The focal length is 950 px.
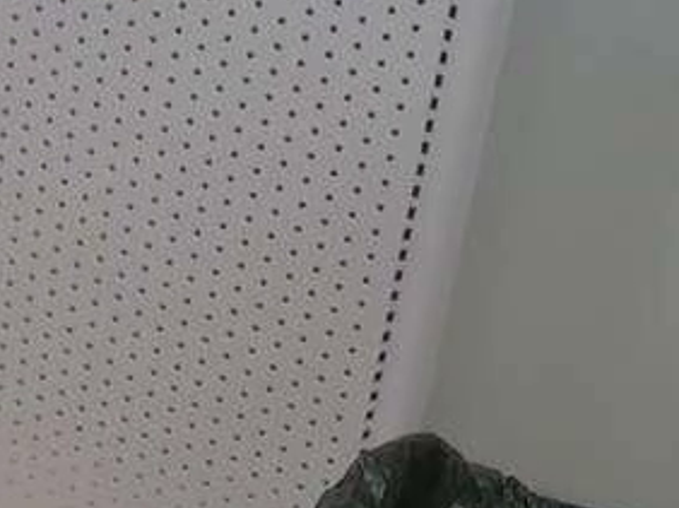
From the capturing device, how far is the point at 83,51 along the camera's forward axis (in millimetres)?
649

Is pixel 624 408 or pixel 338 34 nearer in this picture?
pixel 338 34

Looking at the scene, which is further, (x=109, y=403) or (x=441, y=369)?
(x=441, y=369)

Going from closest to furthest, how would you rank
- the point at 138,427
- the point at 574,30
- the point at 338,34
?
the point at 338,34
the point at 138,427
the point at 574,30

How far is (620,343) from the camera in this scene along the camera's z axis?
107.5 centimetres

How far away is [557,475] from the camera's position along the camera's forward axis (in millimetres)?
1101

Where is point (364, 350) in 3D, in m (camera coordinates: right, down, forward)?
(0.016, 0.065, 0.634)

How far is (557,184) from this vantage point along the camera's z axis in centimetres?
107.2

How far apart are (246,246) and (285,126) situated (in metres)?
0.08

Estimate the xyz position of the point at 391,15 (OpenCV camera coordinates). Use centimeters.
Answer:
(3.1, -14.5, 60.8)

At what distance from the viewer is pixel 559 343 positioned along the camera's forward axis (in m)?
1.09

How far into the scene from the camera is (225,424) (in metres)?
0.66

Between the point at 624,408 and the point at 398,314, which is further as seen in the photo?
the point at 624,408

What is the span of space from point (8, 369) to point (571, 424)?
663 millimetres

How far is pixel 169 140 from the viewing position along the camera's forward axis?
64.4cm

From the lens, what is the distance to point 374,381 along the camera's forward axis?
63.7cm

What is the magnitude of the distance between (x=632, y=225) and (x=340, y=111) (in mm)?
546

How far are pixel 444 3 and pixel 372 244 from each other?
0.15m

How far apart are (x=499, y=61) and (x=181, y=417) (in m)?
0.32

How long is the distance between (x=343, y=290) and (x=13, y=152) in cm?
25.4

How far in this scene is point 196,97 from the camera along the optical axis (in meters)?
0.64

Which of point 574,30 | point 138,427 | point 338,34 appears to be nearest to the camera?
point 338,34

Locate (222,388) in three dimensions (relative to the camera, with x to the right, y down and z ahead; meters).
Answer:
(-0.082, 0.095, 0.655)
